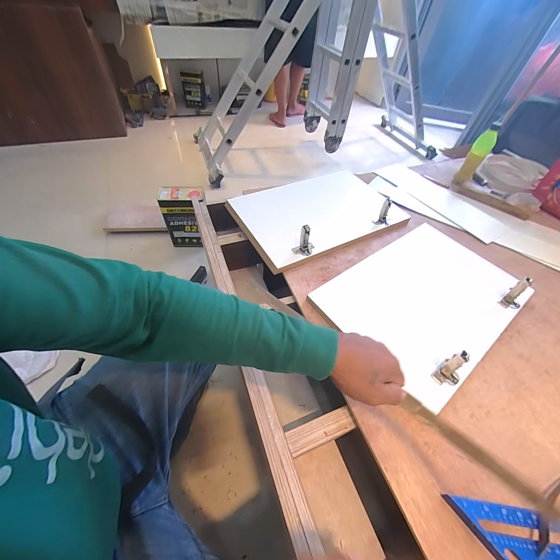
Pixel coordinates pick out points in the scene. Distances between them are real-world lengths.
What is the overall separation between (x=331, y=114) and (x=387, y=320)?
54.16 inches

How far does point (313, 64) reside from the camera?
145.5cm

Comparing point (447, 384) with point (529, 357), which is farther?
point (529, 357)

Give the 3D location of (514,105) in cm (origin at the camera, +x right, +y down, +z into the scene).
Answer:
(143.1, -106.9, 152.5)

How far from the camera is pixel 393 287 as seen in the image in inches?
24.33

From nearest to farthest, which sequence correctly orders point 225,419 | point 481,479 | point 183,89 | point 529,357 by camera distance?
point 481,479, point 529,357, point 225,419, point 183,89

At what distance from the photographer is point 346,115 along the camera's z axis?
4.811 ft

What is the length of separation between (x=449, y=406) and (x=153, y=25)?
2.127 m

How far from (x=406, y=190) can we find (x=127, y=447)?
1084 millimetres

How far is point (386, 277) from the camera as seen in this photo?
63.1cm

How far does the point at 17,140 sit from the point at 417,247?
214.2 cm

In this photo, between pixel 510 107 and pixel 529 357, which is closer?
pixel 529 357

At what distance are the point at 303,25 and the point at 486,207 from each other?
1135mm

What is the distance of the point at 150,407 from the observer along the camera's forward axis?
0.398 m

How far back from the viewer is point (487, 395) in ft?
1.581

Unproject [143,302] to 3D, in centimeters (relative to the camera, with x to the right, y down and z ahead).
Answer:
(-14.8, 2.4, 27.0)

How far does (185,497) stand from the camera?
1.959 ft

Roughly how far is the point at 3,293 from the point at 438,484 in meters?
0.584

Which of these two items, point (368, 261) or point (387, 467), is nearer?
point (387, 467)

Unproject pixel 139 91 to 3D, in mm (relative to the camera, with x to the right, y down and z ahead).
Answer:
(-1022, -1370, 1809)

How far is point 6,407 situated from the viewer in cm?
19.8

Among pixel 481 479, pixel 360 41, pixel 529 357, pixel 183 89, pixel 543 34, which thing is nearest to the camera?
pixel 481 479

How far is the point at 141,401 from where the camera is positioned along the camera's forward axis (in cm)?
39.7
